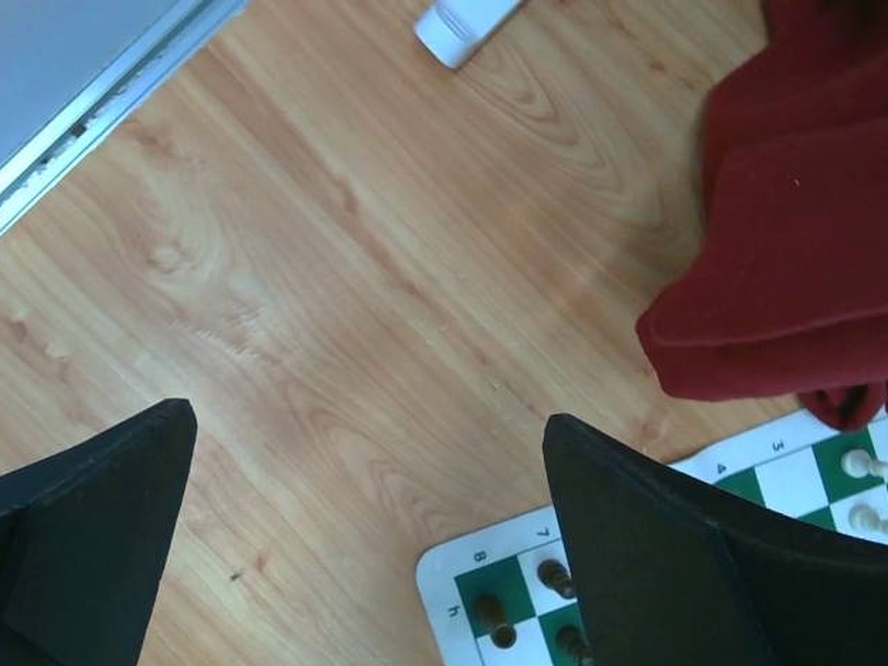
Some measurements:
- On which side, left or right, of the fingers is the red cloth at pixel (833,213)?
- Right.
- how far in front of the tool tip is the red cloth at pixel (833,213), along the approach
In centimeters, please.
- About 5.2 centimeters.
